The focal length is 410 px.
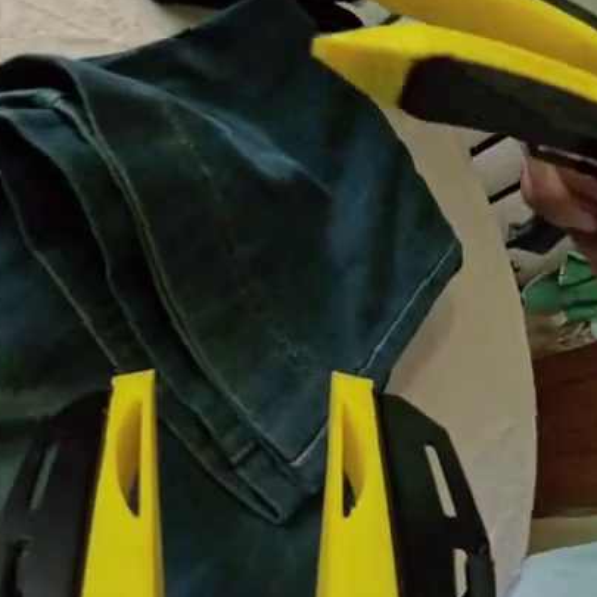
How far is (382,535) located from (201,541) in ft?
0.338

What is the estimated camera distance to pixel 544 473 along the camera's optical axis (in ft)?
4.683

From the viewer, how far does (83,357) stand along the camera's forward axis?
0.472 ft

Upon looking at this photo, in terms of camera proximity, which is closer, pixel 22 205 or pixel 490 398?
pixel 22 205

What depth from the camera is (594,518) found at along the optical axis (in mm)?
1372

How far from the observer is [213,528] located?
149 mm

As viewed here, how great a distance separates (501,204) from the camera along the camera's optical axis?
3.175ft

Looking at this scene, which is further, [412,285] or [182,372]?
[412,285]

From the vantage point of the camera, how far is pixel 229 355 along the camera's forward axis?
179 millimetres

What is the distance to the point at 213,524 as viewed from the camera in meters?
0.149

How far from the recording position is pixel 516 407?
0.421m

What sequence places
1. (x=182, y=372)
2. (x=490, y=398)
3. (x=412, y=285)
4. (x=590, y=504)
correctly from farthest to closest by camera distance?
(x=590, y=504), (x=490, y=398), (x=412, y=285), (x=182, y=372)

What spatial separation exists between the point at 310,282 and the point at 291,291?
16 mm

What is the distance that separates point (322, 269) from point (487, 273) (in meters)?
0.323

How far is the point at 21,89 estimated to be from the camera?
154 millimetres

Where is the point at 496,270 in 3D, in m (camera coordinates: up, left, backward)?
(0.043, -0.253, -0.507)

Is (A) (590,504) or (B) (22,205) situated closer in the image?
(B) (22,205)

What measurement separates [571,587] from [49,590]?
1.342ft

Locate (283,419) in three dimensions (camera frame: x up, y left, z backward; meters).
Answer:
(-0.055, 0.006, -0.185)

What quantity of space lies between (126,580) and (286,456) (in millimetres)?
126

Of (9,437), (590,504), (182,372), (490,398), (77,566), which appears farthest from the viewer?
(590,504)

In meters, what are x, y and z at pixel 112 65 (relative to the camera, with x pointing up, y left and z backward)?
(0.139, 0.100, -0.207)

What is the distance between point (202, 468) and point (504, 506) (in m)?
0.329
